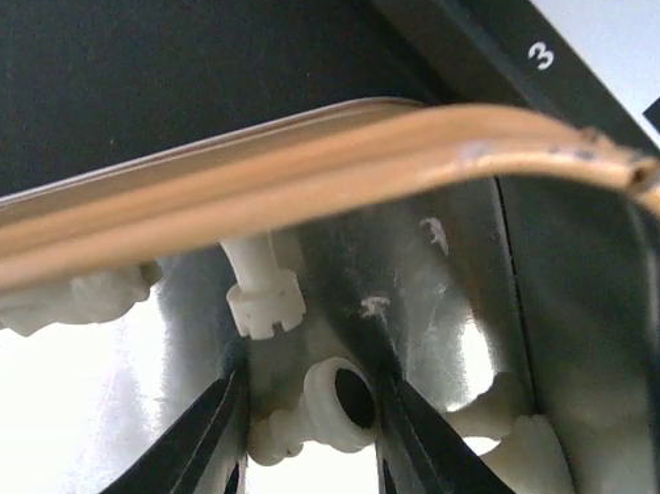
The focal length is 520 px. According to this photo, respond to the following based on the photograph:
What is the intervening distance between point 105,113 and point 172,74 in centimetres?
1.3

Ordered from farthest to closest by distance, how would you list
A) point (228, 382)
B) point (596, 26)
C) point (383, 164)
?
point (228, 382) > point (596, 26) > point (383, 164)

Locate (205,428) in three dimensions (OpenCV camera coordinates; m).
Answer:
(-0.017, 0.025, 0.072)

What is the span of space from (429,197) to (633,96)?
3.1 centimetres

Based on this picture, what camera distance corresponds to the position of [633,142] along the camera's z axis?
0.07m

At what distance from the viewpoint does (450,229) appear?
0.282 ft

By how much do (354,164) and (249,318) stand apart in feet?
0.15

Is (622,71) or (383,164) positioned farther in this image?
(622,71)

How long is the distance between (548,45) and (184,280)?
0.07m

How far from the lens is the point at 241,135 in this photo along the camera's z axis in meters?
0.08

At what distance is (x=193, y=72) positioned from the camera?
8.1cm

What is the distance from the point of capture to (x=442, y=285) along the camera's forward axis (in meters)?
0.09

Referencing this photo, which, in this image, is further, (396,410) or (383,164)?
(396,410)

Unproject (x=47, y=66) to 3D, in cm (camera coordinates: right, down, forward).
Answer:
(-4.6, -2.9, 8.0)

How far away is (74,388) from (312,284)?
49 mm

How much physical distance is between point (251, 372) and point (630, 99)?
75 millimetres

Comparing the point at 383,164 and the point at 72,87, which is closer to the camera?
the point at 383,164

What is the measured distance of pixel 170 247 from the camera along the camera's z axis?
0.109ft

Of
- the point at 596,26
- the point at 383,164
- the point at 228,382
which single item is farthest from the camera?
the point at 228,382

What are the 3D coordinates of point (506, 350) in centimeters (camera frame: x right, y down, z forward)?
(3.1, 1.8, 9.1)

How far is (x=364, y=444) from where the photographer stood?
9.2 cm

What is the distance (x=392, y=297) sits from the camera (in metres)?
0.09

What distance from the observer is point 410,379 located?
0.313 feet
